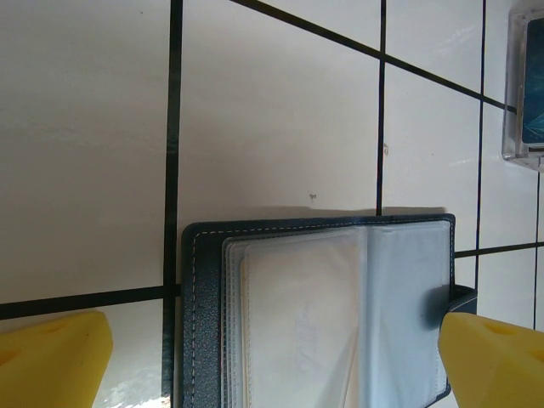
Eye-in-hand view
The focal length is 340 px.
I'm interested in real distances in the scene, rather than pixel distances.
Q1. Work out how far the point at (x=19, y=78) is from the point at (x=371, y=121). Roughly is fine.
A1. It's about 13 cm.

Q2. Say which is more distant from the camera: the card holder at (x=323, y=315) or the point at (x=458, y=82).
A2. That's the point at (x=458, y=82).

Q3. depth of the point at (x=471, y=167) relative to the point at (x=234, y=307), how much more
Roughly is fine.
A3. Roughly 10 cm.

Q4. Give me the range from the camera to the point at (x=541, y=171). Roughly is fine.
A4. Estimated at 27 cm.

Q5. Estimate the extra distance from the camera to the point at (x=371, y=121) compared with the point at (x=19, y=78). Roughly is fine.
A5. The point at (x=371, y=121) sits 7 cm further back.

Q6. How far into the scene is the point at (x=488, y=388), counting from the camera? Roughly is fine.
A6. It's roughly 7 cm from the lens.

